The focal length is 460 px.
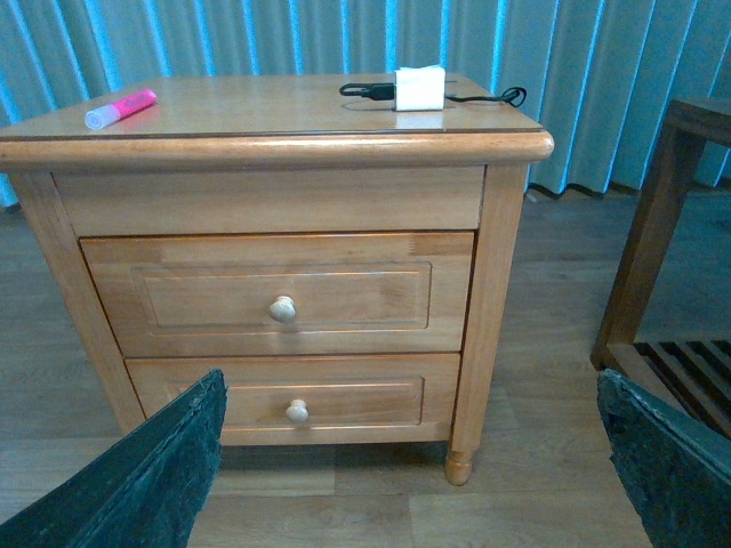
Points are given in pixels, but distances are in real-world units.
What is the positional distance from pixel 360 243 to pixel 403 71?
0.549ft

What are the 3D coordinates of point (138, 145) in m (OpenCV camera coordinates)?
(-0.181, -0.107, 0.359)

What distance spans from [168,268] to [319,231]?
15.1cm

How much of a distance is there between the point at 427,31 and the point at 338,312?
133.1 cm

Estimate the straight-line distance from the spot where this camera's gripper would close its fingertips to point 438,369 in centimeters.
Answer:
42.7

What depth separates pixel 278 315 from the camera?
0.445m

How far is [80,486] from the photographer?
2.61 inches

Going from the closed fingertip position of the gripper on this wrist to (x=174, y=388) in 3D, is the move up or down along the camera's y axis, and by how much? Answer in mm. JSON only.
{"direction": "down", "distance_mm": 103}

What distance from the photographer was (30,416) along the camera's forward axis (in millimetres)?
769

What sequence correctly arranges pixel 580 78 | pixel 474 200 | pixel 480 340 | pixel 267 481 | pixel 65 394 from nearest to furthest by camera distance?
pixel 474 200
pixel 480 340
pixel 267 481
pixel 65 394
pixel 580 78

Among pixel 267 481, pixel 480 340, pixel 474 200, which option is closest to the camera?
pixel 474 200

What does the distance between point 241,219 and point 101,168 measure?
0.118 metres

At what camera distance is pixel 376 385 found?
52.4cm

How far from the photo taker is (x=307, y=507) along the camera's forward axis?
2.035ft

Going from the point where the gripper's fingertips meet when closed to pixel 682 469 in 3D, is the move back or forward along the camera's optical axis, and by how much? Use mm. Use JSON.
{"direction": "back", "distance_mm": 26}

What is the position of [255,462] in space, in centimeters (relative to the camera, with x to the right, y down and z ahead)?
(-16.7, 27.6, 68.1)

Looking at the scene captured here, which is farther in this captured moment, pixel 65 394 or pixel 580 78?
pixel 580 78

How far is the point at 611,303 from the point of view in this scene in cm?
86.4

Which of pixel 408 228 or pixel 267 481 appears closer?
pixel 408 228

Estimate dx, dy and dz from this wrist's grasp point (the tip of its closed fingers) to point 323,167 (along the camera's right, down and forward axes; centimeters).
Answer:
(-4.3, -11.5, 27.5)

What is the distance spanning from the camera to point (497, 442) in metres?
0.718

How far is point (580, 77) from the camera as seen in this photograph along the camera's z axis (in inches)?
61.84

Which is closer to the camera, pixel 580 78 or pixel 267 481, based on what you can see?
pixel 267 481

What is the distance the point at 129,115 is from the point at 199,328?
0.721 feet

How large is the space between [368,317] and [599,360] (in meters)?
0.627

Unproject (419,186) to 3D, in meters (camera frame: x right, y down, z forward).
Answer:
(0.046, -0.081, 0.395)

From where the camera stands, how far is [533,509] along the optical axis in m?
0.620
